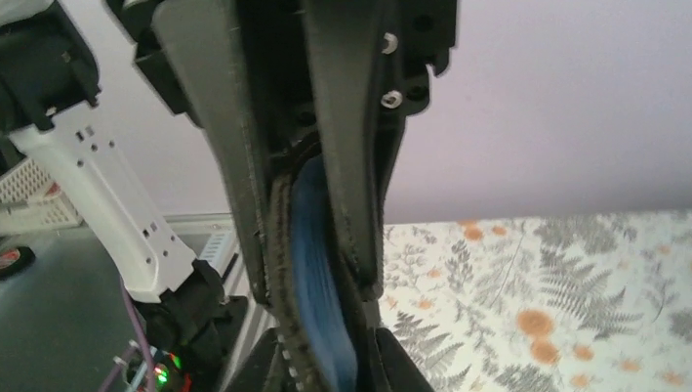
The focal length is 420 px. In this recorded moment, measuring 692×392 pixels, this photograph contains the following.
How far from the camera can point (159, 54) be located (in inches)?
4.60

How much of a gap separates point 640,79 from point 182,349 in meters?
0.678

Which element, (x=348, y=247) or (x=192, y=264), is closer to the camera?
(x=348, y=247)

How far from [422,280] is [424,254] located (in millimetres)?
52

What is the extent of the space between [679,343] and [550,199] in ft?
0.912

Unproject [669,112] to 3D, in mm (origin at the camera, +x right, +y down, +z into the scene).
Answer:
(448, -115, 602)

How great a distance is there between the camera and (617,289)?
537 millimetres

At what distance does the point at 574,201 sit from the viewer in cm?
69.6

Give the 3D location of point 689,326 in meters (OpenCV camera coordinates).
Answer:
(0.384, 0.147, 0.483)

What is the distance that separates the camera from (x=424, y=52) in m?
0.138

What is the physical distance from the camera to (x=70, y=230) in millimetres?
812

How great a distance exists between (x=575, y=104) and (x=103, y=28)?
27.47 inches

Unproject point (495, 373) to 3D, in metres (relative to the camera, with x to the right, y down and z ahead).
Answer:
(0.164, 0.196, 0.464)

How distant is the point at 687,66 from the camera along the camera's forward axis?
0.566 m

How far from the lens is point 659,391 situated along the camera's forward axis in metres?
0.428

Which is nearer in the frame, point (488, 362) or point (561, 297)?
point (488, 362)

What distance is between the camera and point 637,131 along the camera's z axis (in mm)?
620

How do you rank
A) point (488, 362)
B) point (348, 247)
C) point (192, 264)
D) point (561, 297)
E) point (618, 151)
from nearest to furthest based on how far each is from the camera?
point (348, 247), point (192, 264), point (488, 362), point (561, 297), point (618, 151)

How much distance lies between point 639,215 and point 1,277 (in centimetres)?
105.7

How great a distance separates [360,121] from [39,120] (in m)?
0.336

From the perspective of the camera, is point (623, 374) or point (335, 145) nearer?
point (335, 145)

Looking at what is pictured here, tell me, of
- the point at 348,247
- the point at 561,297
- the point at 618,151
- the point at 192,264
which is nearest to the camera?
the point at 348,247

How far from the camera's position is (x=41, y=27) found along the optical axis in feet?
1.032
